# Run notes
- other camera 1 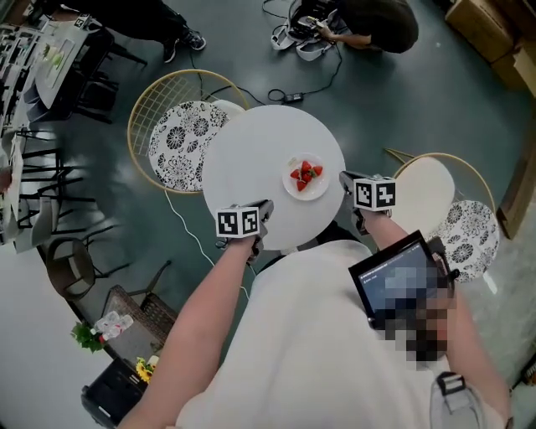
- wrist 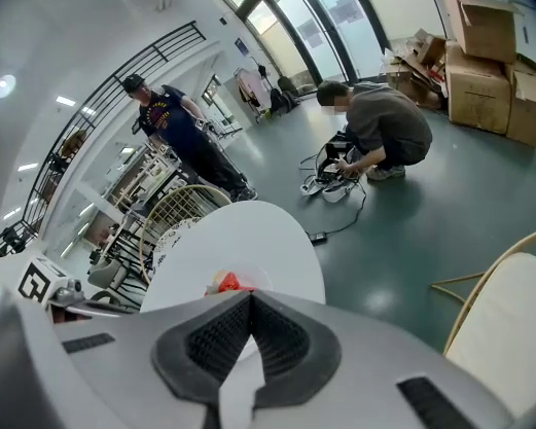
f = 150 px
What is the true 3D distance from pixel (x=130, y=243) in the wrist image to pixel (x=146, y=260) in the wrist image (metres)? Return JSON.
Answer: {"answer_m": 0.39}
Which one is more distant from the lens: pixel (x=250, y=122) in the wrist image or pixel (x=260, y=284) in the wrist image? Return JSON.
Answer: {"answer": "pixel (x=250, y=122) in the wrist image"}
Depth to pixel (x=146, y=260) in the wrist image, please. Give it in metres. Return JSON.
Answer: {"answer_m": 2.11}
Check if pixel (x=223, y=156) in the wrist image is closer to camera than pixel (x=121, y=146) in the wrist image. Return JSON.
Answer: {"answer": true}
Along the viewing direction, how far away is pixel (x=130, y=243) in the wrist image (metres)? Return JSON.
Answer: {"answer_m": 1.98}
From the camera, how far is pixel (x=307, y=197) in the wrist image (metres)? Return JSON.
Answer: {"answer_m": 1.25}
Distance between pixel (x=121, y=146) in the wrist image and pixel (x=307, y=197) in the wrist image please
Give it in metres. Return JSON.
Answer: {"answer_m": 5.78}
